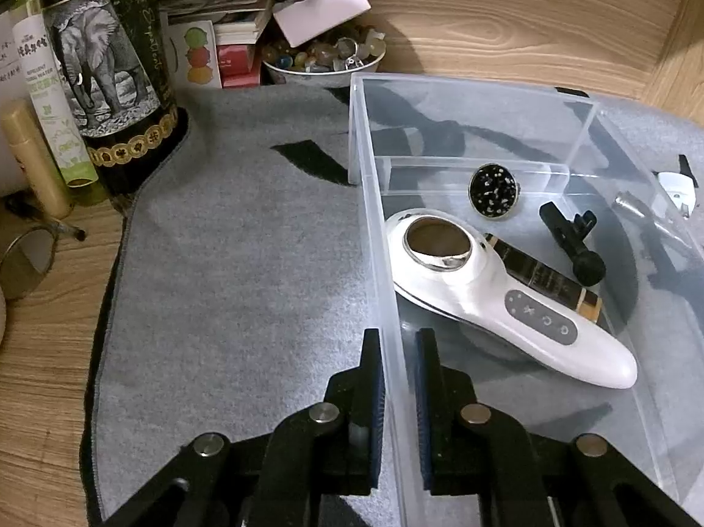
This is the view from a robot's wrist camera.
(1) Someone told to hand over the right one of the dark round patterned ball located at (494,192) and the dark wine bottle located at (128,112), as seen in this photo, gives the dark round patterned ball located at (494,192). Was that wrong?
Solution: no
(2) Suppose an object were set at the exact midpoint of the dark round patterned ball located at (494,192) and the dark wine bottle located at (128,112). Would it show up right of the dark round patterned ball located at (494,192) in the image?
Solution: no
